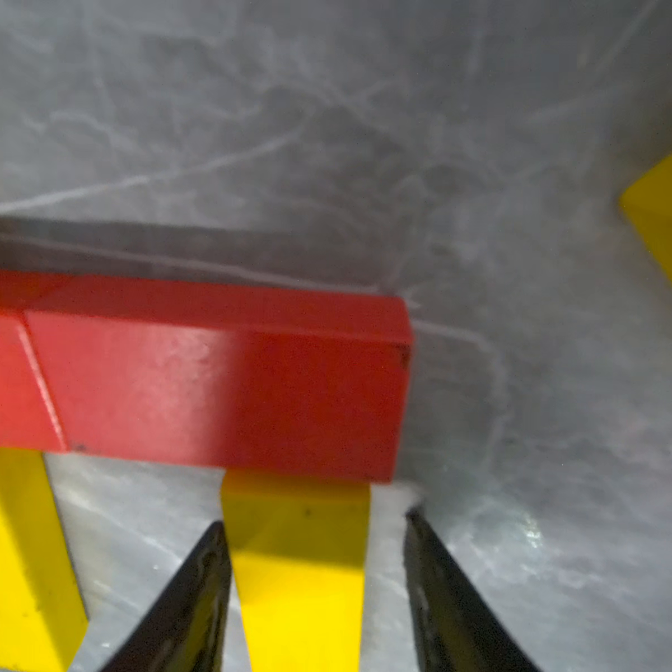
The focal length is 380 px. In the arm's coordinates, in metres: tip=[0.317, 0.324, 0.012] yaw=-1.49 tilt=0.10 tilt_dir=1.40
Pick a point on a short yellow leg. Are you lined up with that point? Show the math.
Short yellow leg: at (299, 559)
Where the gripper would land: (303, 545)
Offset right in the picture ≈ 0.000 m
Offset up in the picture ≈ 0.010 m, ignoring height (the point only appears below the landing spot because of the viewpoint)
Picture right, in the arm's axes = (cos(yaw), sin(yaw)) = (cos(-1.49), sin(-1.49)) = (0.081, -0.997)
Picture up, in the arm's axes = (-sin(yaw), cos(yaw)) = (0.997, 0.081)
Move = offset right · picture right + offset up · picture up = 0.000 · (0.081, -0.997) + 0.010 · (0.997, 0.081) = (0.010, 0.001) m
New position = tip + move = (0.317, 0.324) + (0.010, 0.001) = (0.327, 0.325) m
Length of the move = √(0.010² + 0.001²) = 0.010 m
Lined up (within 0.02 m)? 0.010 < 0.02, so yes
